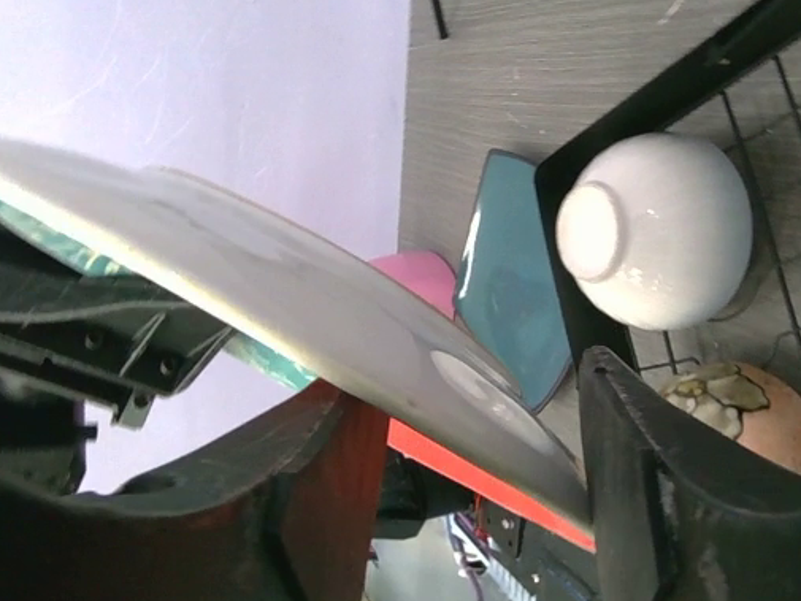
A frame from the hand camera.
(1) From this photo, how wide is the white bowl at <654, 227>?
a: 0.499m
b: 0.228m
c: 0.104m
Solution: c
(2) Measure how far the white bowl at <654, 227> and the plate at <272, 278> are from each other.
a: 0.962m
b: 0.255m
c: 0.496m
d: 0.132m
Solution: b
(3) How far away does the plate at <272, 278> sit from the point where this was shot?
a: 0.126m
b: 0.210m
c: 0.351m
d: 0.075m
Solution: a
